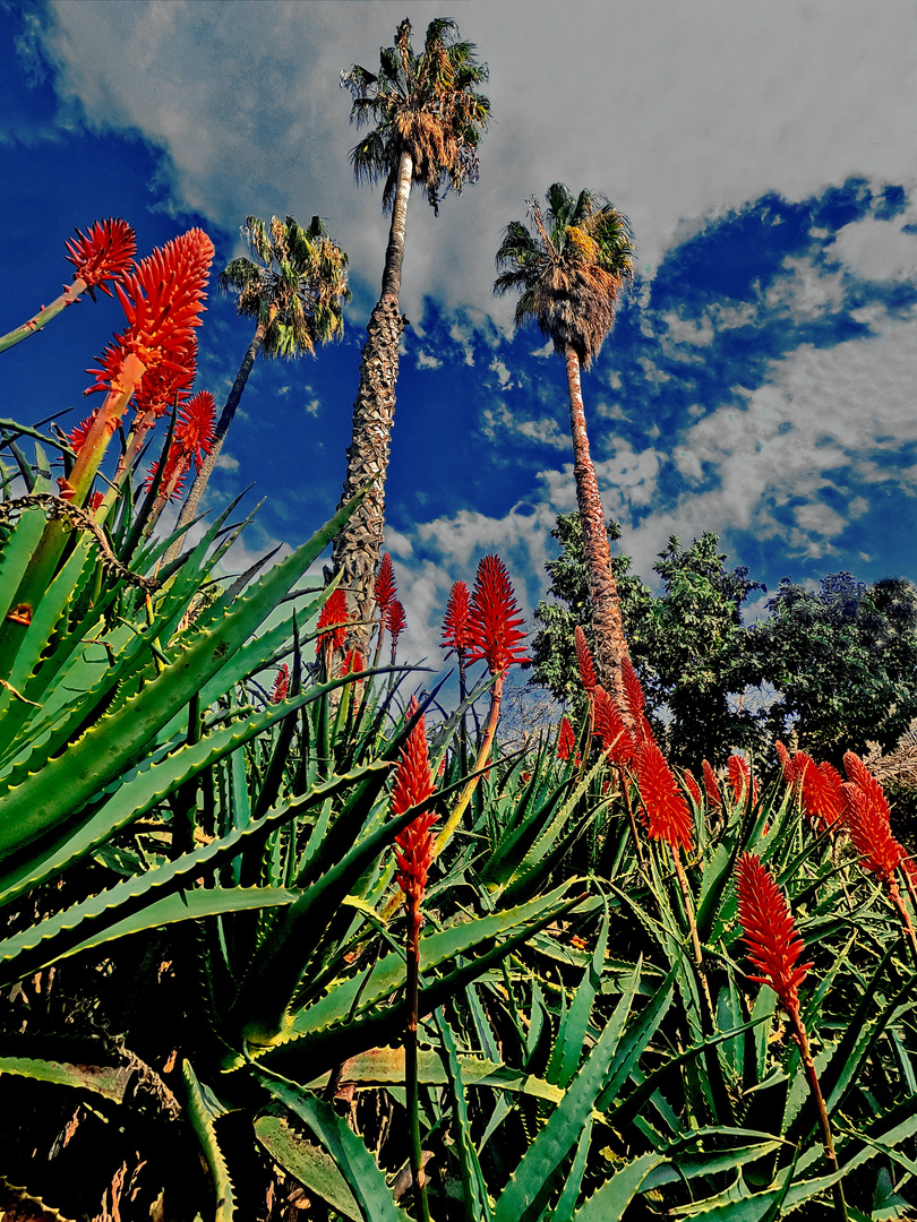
how wide would u say the aloe flower stalk at (x=499, y=659) is
I need it in mm. 115
How much jaw opening does the red aloe flower spike at (x=780, y=971) require? I need it in mm. 91
What depth does the camera see the aloe flower stalk at (x=499, y=659) at? I need it in mm. 1442
